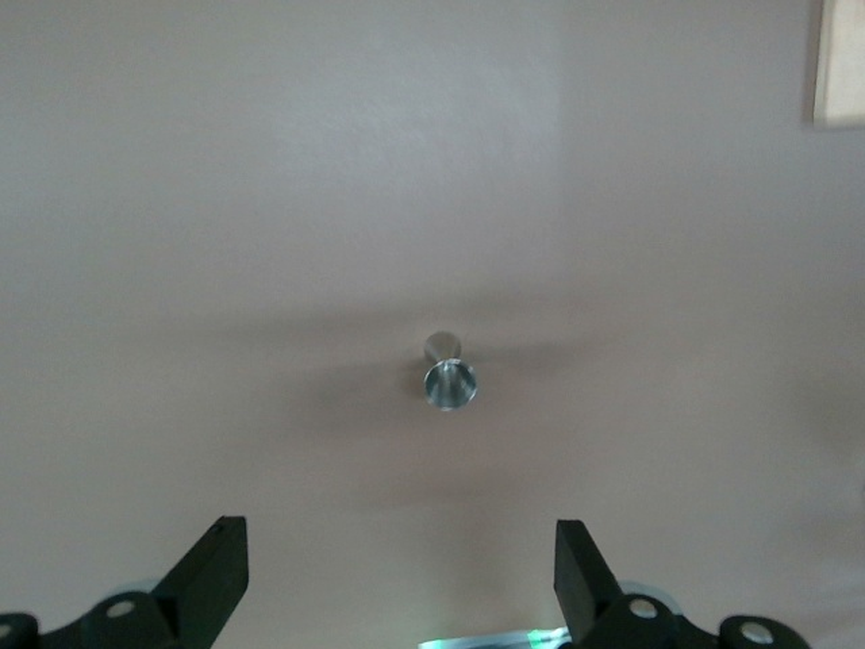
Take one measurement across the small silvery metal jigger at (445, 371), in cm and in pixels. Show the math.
Real size ≈ 4.1 cm
Edges: (429, 371), (473, 371)
Apparent size = 473 − 429 = 44 px
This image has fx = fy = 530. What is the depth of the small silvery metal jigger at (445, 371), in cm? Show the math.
Distance = focal length × real size / apparent size = 530 × 4.1 / 44 = 49.4 cm
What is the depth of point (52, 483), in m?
0.586
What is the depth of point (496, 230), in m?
0.554
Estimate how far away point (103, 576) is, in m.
0.620
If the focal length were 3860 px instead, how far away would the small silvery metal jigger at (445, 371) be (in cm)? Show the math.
Distance = focal length × real size / apparent size = 3860 × 4.1 / 44 = 359.7 cm
